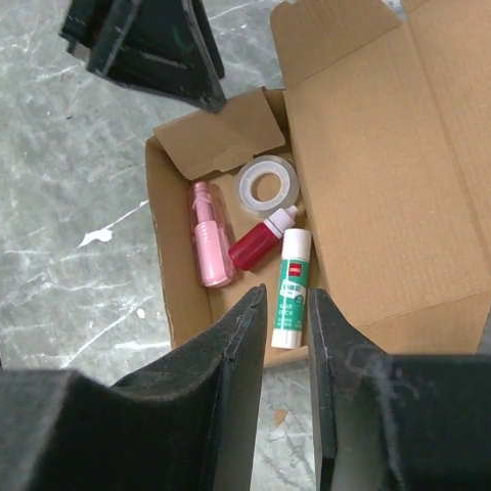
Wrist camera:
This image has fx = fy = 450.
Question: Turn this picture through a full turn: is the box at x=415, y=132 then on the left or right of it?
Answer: right

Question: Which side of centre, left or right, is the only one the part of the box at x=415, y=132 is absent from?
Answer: left

